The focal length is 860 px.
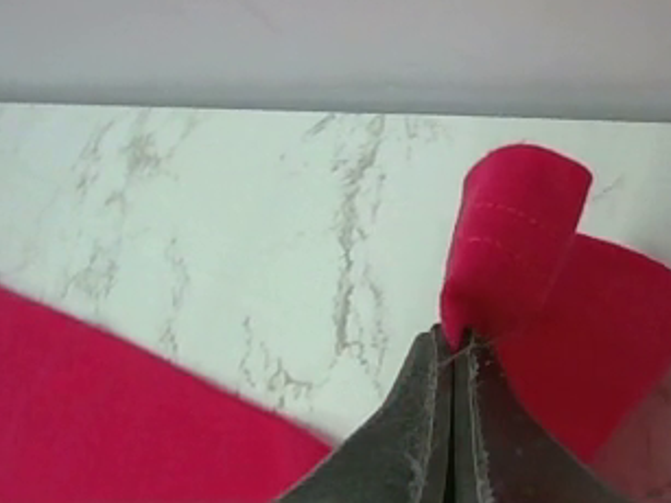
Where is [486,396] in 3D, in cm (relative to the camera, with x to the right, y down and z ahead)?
(2.0, 1.9, 11.1)

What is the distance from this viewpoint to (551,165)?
5.63 inches

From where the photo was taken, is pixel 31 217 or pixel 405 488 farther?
pixel 31 217

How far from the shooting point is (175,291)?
398 millimetres

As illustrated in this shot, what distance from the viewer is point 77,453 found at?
15.30 inches

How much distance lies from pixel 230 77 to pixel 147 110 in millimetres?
84

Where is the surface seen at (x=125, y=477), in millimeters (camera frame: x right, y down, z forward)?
(-83, 91, 362)

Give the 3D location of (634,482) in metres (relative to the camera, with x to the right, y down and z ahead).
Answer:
(0.083, 0.064, 0.228)

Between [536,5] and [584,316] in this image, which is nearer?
[584,316]

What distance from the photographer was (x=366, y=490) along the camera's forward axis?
0.273ft

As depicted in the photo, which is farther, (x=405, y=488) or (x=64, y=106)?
(x=64, y=106)

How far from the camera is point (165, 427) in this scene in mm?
360

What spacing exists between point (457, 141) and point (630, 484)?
0.149 m

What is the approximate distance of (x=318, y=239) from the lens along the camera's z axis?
353mm

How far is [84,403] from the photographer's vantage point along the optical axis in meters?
0.402

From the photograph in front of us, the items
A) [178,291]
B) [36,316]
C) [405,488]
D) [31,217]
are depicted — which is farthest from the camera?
[31,217]

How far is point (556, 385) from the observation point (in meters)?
0.163

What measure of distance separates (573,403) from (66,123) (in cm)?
43.8

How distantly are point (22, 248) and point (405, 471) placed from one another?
0.454 m

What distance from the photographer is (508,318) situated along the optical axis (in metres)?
0.136

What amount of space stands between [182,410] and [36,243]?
186mm

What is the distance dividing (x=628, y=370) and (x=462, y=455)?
9.8cm

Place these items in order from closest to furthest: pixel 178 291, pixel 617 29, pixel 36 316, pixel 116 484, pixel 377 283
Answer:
pixel 617 29 < pixel 377 283 < pixel 116 484 < pixel 178 291 < pixel 36 316
